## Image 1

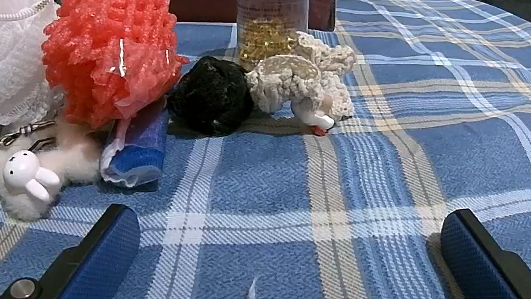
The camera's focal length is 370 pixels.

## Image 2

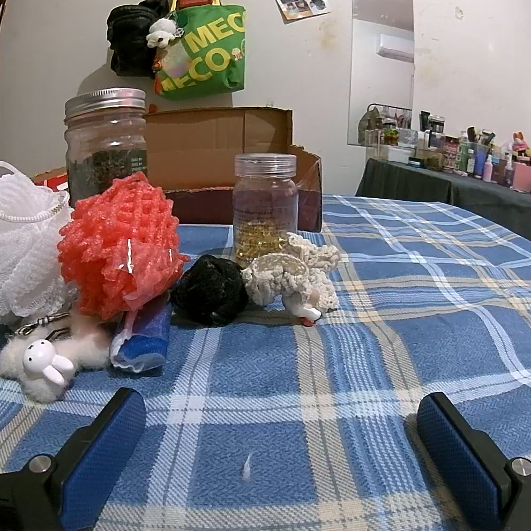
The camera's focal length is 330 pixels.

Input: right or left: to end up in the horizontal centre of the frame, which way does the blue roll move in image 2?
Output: Right.
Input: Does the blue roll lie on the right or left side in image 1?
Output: Left.
